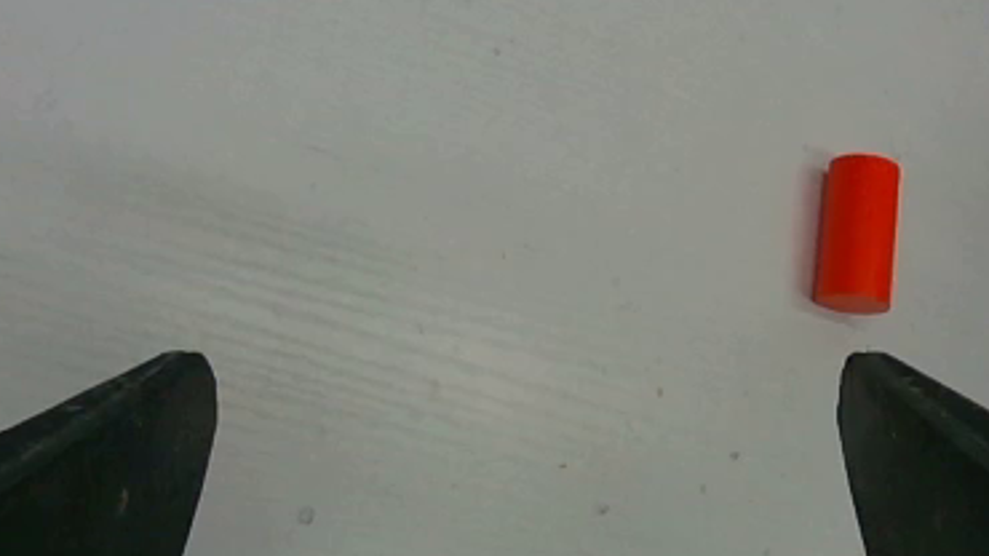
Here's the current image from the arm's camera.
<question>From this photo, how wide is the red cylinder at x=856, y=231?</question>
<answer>The red cylinder at x=856, y=231 is roughly 2.6 centimeters across.</answer>
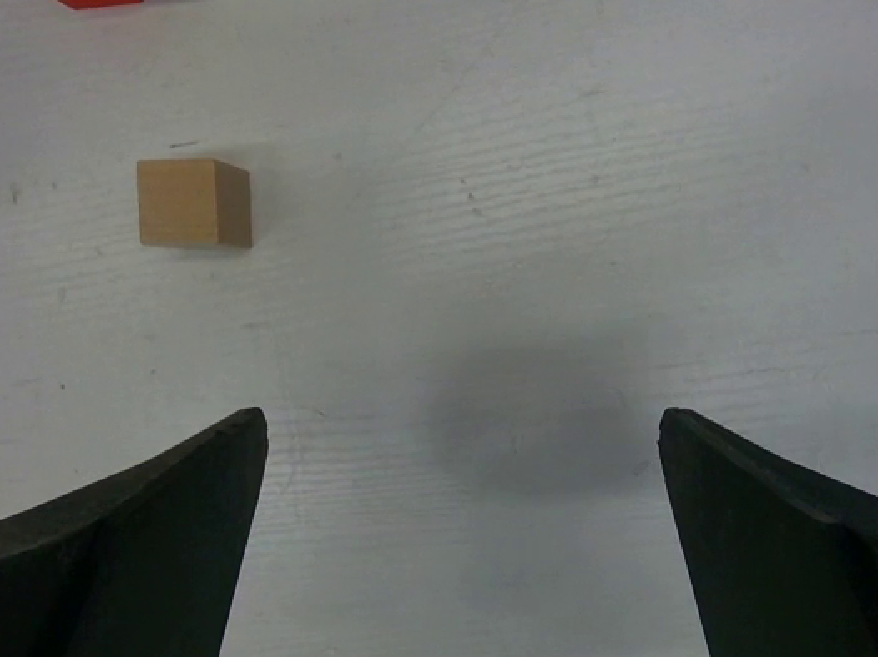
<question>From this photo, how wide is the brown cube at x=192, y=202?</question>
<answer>The brown cube at x=192, y=202 is roughly 3.3 centimeters across.</answer>
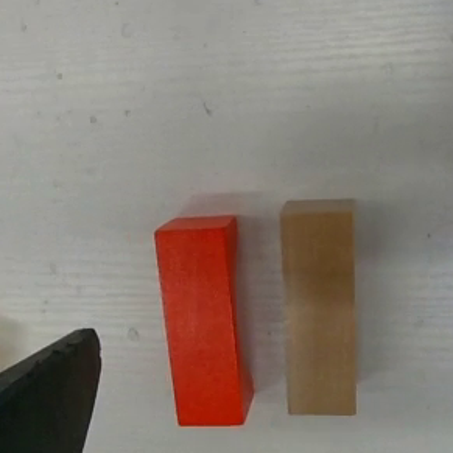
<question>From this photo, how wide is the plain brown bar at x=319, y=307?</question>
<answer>The plain brown bar at x=319, y=307 is roughly 2.4 centimeters across.</answer>
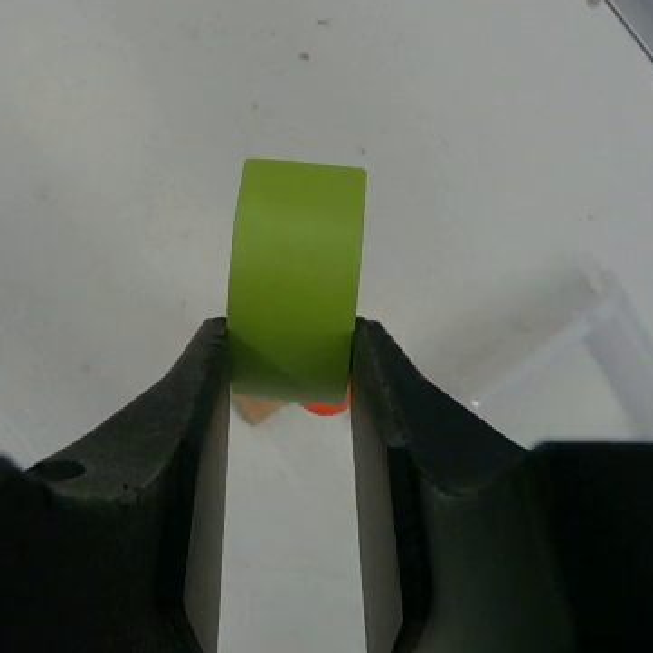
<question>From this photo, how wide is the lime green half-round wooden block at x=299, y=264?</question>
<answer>The lime green half-round wooden block at x=299, y=264 is roughly 2.5 centimeters across.</answer>
